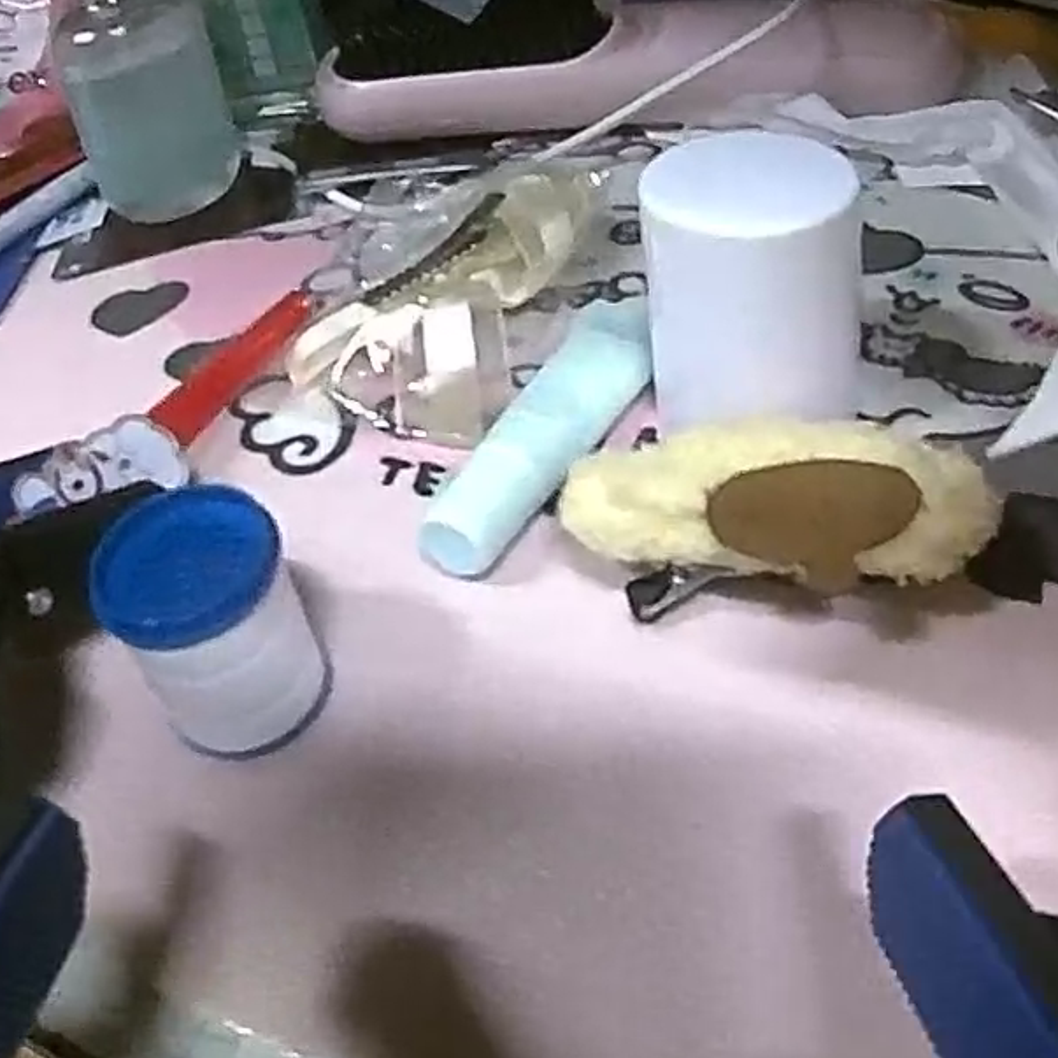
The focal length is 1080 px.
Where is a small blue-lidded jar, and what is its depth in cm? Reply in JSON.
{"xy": [195, 590], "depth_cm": 15.2}
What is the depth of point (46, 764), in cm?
17.8
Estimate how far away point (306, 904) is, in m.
0.15
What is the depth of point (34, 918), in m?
0.10
